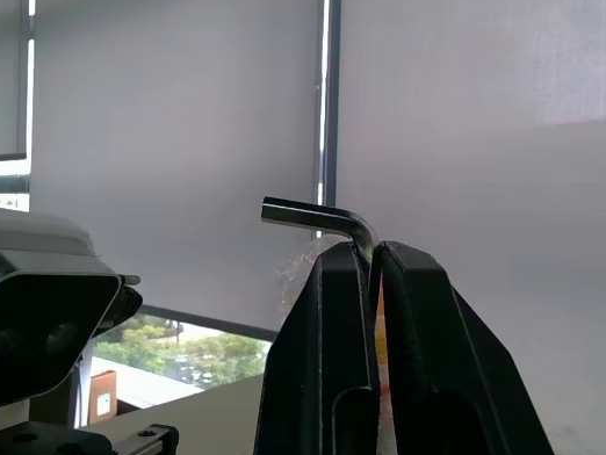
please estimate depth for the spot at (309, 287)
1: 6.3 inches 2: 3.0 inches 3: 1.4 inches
2
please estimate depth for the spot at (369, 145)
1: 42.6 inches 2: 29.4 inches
2
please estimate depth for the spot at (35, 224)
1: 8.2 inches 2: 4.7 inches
2
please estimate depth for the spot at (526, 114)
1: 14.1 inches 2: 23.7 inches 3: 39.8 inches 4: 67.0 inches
2
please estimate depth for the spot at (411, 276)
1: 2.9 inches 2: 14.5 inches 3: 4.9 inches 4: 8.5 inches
1
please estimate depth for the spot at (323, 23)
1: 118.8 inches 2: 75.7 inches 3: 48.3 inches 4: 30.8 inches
4
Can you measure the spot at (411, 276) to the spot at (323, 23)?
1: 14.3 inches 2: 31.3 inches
2
